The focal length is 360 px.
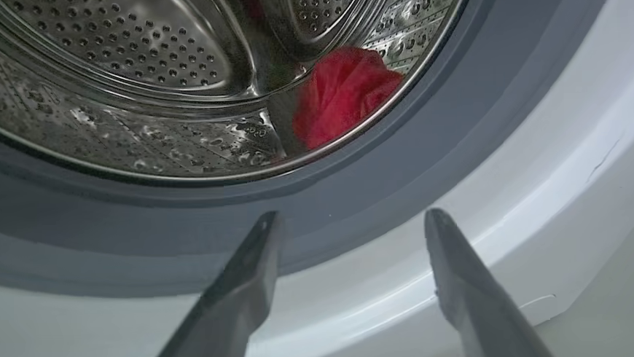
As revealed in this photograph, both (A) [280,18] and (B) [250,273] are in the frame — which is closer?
(B) [250,273]

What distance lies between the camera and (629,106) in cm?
20.4

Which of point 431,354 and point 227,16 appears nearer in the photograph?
point 431,354

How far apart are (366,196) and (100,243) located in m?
0.140

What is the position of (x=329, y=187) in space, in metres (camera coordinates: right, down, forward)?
(0.008, 0.007, 0.244)

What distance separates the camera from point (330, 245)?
222mm

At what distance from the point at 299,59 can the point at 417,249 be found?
385mm

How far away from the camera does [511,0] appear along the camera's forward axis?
0.611ft

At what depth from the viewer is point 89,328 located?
207 millimetres

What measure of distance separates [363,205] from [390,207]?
17 millimetres

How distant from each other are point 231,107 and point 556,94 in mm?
454

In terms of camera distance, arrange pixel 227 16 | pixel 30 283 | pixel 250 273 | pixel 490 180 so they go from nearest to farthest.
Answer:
pixel 250 273 → pixel 30 283 → pixel 490 180 → pixel 227 16

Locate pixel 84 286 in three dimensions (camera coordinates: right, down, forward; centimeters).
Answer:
(-11.4, 5.4, 18.6)

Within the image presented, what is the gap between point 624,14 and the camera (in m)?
0.173

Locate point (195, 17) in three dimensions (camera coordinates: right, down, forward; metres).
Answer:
(-0.151, -0.202, 0.483)

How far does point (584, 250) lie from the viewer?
1.043ft

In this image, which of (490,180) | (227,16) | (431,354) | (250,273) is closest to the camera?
(250,273)

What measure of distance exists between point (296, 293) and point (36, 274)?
0.451ft

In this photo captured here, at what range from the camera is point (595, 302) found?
0.460 m

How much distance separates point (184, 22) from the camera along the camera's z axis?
484 mm

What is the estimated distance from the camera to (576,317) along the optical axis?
17.78 inches

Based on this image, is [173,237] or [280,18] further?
[280,18]

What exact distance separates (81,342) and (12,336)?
31 mm
